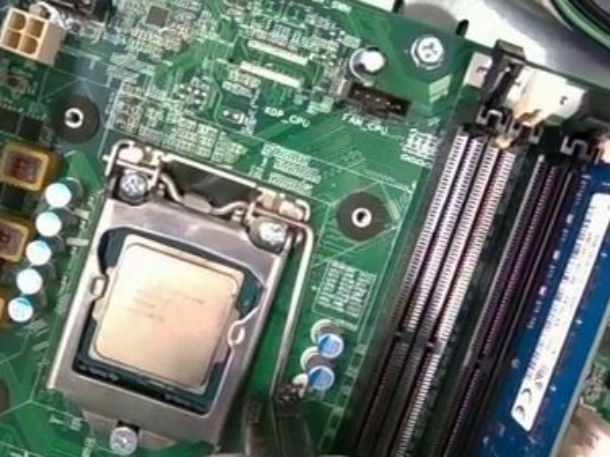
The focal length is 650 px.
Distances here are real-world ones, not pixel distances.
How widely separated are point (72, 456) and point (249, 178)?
3.34 inches

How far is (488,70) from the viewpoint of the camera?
0.150 m

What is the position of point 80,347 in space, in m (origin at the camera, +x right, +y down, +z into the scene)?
(-0.055, 0.029, 0.156)

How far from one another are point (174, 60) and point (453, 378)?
103 mm

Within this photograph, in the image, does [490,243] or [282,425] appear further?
[490,243]

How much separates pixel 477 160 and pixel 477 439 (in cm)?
6.7

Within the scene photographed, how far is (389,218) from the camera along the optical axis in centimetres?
16.3

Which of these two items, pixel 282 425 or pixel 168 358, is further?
pixel 168 358

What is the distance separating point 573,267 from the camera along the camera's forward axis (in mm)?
149

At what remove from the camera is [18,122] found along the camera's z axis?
15.2 cm

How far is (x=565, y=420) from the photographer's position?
0.138 m

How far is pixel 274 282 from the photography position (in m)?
0.158

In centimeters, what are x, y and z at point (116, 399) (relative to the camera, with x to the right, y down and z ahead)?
(-4.7, 4.2, 15.8)

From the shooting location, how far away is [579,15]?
0.155 m

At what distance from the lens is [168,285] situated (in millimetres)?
155

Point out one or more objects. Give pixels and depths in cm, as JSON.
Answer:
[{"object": "blue stick", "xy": [575, 295], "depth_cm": 14.6}, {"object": "cpu", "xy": [165, 304], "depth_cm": 15.5}]
